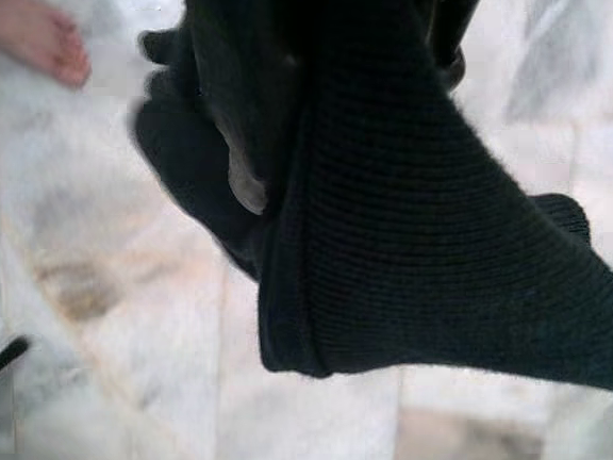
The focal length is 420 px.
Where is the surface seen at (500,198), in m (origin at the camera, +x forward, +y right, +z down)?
(0.064, 0.029, -0.005)

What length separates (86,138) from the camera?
0.607 meters

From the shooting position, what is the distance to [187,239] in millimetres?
655

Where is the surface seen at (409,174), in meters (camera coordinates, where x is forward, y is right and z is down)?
(0.059, 0.014, -0.008)

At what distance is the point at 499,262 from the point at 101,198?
0.656 meters

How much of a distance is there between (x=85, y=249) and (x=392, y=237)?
0.671 m

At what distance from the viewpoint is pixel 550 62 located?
70.2cm

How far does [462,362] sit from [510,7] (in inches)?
29.76

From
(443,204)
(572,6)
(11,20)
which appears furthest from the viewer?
(572,6)

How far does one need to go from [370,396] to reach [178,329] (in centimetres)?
35.1

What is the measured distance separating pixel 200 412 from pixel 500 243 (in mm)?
734

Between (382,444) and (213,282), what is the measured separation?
0.423 m

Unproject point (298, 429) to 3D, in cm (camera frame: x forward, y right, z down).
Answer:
(72.4, -1.4, 34.7)

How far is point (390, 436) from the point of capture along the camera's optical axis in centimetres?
75.1

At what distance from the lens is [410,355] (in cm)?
7.3

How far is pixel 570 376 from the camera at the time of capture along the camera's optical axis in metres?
0.075

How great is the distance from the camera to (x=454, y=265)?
0.064m

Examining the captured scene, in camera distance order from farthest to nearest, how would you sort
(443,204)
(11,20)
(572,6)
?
1. (572,6)
2. (11,20)
3. (443,204)

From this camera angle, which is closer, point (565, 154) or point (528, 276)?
point (528, 276)

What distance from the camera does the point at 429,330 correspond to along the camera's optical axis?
0.068m

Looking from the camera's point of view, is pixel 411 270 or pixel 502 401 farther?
pixel 502 401

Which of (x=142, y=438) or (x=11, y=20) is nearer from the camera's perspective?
(x=11, y=20)

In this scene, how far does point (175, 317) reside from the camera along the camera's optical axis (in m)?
0.672
